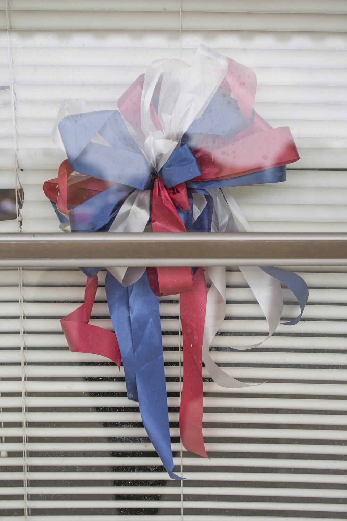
The distance from the camera to the blue ribbon loop at [292, 286] is 20.8 inches.
Seen from the camera, the red ribbon at [193, 364] lies at a depth of 20.8 inches.
The hanging ribbon tail at [143, 357] sits 20.2 inches from the camera.
In camera coordinates, the spot at [293, 150] has a depth of 19.5 inches.
Judging by eye, the crimson ribbon loop at [169, 224] is 19.1 inches from the camera.
